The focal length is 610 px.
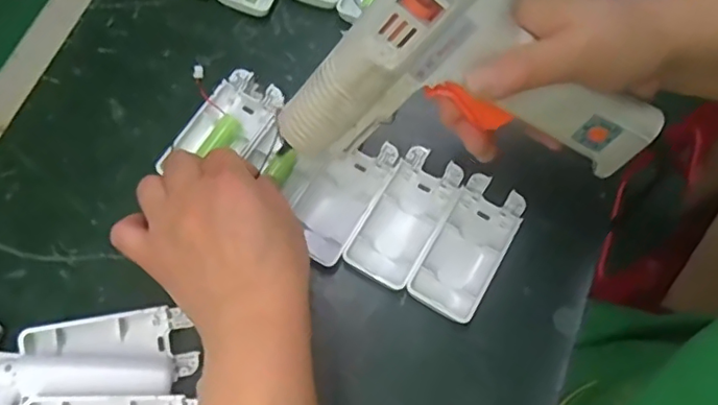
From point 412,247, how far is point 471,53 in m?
0.142

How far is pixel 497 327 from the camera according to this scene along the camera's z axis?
1.276 ft

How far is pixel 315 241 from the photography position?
0.400 metres

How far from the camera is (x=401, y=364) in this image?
379 mm

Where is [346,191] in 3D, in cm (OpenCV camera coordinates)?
(-0.8, -0.8, 41.8)

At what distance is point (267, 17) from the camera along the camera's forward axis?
0.465m

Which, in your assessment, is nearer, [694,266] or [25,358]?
[25,358]

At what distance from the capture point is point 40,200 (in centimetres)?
41.2

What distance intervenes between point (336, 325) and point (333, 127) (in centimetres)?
12.4

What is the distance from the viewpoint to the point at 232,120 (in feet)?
1.370

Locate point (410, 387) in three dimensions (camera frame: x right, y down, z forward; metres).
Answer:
(0.032, 0.115, 0.375)

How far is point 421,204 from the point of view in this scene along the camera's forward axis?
416 millimetres

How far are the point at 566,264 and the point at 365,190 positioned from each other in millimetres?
144

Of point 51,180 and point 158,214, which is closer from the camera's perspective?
point 158,214

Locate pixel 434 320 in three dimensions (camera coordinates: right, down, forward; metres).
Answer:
(0.048, 0.076, 0.387)

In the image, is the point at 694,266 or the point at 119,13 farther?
the point at 694,266

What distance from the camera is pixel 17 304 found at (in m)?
0.388

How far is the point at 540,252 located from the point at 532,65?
15.5 cm

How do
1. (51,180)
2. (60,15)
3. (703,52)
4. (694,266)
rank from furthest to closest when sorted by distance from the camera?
1. (694,266)
2. (60,15)
3. (51,180)
4. (703,52)

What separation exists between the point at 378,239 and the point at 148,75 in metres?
0.211

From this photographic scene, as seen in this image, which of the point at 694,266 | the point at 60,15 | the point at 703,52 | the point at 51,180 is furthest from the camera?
the point at 694,266

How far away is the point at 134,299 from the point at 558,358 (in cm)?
27.5

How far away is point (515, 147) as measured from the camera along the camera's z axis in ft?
1.387
